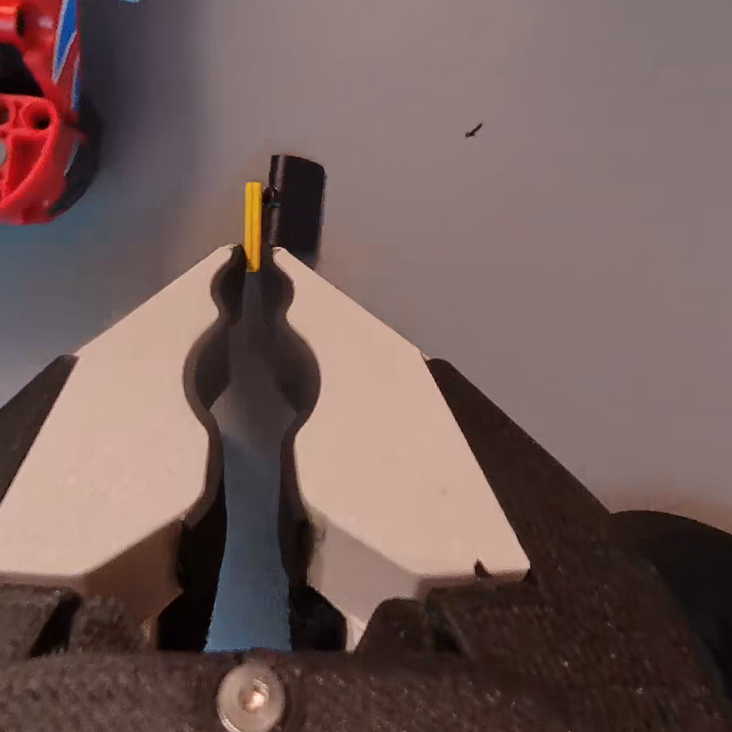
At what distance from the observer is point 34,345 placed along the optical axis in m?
0.137

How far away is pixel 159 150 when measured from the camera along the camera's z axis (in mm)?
140

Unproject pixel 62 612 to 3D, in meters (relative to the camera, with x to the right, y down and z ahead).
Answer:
(-0.033, 0.026, 0.059)

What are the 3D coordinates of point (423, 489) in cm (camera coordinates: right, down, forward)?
(0.6, 1.5, 7.9)

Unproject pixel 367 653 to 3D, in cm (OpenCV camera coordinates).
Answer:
(-0.1, 2.7, 6.0)

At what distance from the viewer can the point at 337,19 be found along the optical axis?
0.491 feet

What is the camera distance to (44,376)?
0.084 metres

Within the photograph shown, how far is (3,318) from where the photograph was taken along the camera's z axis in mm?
134

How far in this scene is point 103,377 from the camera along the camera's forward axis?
3.39 inches

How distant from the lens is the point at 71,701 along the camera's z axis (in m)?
0.049

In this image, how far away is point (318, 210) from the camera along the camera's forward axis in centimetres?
15.3

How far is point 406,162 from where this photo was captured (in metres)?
0.159
